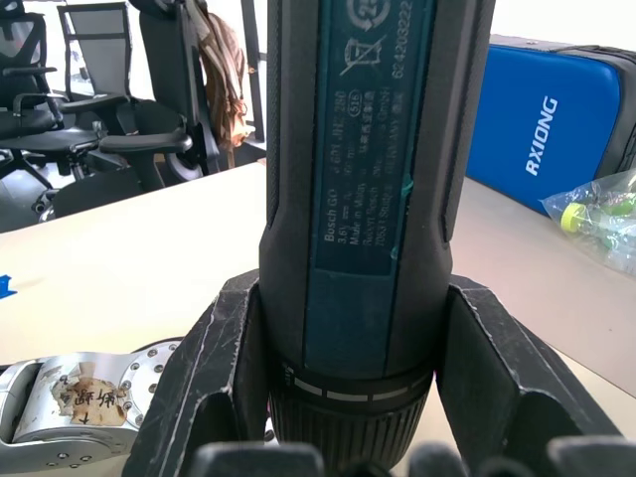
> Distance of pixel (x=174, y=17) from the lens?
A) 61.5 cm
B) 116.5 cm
B
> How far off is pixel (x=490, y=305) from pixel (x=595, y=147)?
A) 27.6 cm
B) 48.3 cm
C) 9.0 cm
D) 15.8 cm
B
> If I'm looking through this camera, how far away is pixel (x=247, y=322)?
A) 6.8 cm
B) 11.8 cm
A
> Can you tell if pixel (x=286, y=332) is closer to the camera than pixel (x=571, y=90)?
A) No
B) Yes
B
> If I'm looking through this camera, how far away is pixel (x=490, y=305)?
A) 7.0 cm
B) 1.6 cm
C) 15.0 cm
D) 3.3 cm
A
